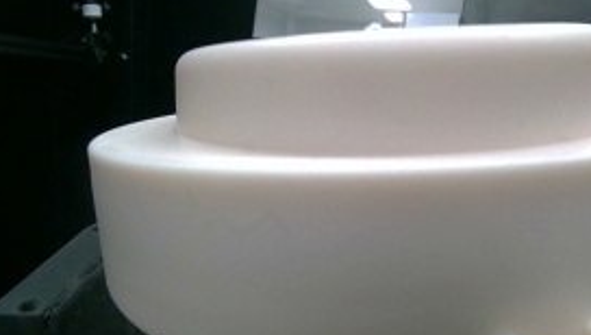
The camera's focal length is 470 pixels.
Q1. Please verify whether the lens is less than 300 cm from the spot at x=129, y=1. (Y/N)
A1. Y

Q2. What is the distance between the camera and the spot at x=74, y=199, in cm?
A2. 131.5 cm

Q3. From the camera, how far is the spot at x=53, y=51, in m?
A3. 1.169 m

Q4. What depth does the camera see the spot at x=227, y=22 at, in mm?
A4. 1327 mm

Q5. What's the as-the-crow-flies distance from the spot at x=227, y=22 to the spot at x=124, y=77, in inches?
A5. 12.2 in

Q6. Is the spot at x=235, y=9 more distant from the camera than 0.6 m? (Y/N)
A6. Y

